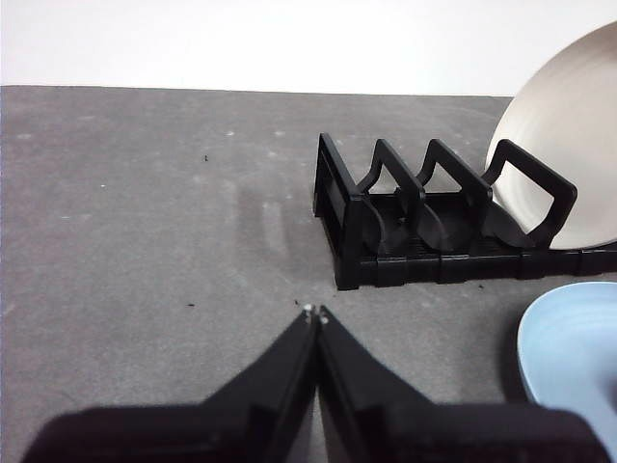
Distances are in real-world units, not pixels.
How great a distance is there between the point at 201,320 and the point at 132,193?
0.622 ft

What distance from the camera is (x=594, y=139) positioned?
377mm

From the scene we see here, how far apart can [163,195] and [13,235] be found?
0.123 m

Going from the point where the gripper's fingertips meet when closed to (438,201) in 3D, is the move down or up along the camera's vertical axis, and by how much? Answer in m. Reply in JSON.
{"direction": "up", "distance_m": 0.057}

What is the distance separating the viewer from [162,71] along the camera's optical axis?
0.707 m

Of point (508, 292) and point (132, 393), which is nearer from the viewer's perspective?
point (132, 393)

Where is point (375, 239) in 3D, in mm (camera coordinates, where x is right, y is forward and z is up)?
(47, 343, -6)

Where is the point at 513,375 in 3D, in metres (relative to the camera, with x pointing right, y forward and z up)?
(0.122, 0.272, -0.089)

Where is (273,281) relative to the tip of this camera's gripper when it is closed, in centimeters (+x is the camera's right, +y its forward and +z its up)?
(-3.2, 19.4, -1.0)

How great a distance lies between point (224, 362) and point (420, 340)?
0.127 metres

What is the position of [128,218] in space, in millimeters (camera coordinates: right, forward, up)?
(-162, 381, 12)

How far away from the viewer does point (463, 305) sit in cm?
32.3

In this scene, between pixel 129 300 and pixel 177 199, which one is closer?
pixel 129 300

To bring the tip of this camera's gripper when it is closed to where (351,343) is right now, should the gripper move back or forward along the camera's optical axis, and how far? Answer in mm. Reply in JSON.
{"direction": "back", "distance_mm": 29}

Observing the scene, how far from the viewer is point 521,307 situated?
32.8cm

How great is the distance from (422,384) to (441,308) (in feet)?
0.242

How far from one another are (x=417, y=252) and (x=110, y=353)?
0.229 metres

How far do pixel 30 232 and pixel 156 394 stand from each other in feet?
0.660

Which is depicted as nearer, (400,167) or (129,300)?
(129,300)

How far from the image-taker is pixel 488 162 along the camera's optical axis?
1.419 feet

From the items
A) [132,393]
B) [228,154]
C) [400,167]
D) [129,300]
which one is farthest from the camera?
[228,154]

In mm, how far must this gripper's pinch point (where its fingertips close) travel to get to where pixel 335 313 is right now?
174

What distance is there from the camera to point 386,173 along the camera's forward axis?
0.506 m

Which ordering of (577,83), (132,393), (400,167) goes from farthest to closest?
1. (577,83)
2. (400,167)
3. (132,393)

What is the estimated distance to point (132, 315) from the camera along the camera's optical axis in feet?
0.935

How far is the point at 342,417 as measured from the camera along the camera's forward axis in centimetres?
8.4

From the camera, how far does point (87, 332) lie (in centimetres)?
27.1
